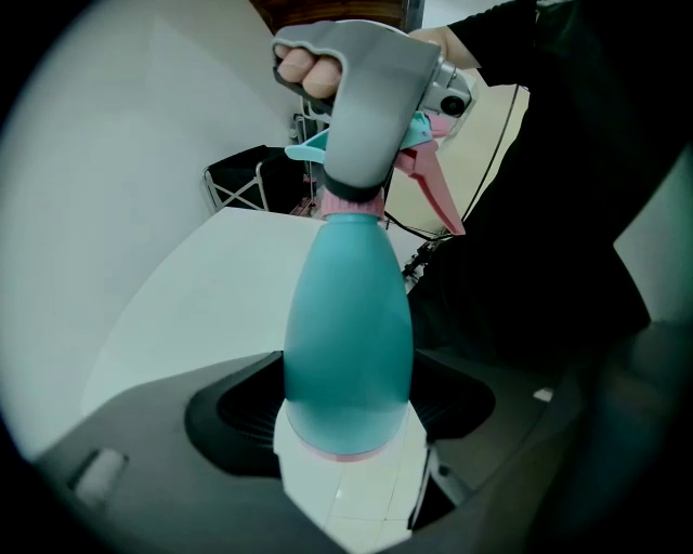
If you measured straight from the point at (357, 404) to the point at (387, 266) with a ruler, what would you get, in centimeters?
Just about 6.3cm.
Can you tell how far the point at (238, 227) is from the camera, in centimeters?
42.4cm, roughly.
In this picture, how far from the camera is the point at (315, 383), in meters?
Depth: 0.063m.
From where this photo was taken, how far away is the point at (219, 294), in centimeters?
The point at (219, 294) sits about 28.4cm away.
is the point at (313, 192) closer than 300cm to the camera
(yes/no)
Yes.
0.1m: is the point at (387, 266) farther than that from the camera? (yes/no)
No.
